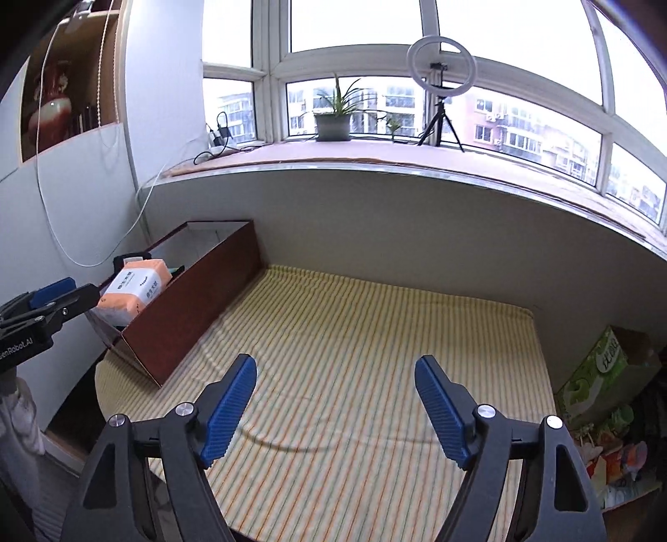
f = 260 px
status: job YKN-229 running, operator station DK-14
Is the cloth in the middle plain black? No, it's a pale yellowish cloth with colored stripes.
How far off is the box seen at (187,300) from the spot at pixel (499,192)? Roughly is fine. Around 453 millimetres.
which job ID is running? The running job is YKN-229.
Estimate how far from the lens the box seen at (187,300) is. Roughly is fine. Around 315 millimetres.
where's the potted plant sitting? On the windowsill
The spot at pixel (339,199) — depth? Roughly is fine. Around 372 millimetres.
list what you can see A striped cloth, an open brown box with an orange and white package, a potted plant, a ring light on a tripod, a reddish vase, a green carton, windows and robot grippers.
